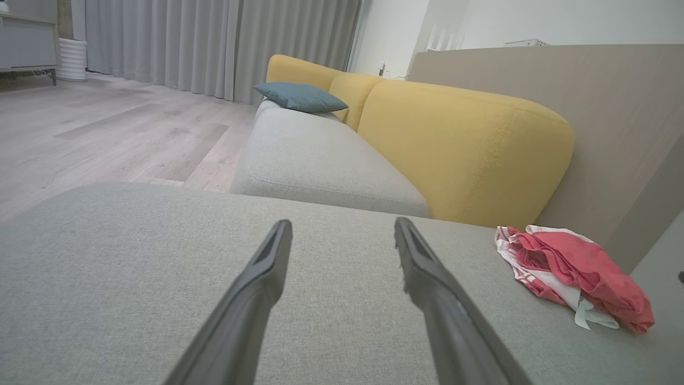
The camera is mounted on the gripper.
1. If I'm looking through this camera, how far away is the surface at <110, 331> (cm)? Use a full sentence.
The surface at <110, 331> has a depth from the camera of 19.8 centimeters.
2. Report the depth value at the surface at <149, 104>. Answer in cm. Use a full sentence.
The distance between the lens and the surface at <149, 104> is 227.0 centimeters.
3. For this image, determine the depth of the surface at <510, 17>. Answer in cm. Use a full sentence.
In camera coordinates, the surface at <510, 17> has a depth of 136.5 centimeters.
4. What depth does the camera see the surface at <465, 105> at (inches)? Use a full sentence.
The camera is separated from the surface at <465, 105> by 31.4 inches.
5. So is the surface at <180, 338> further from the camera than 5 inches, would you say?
Yes
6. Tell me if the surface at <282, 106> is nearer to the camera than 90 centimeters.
No
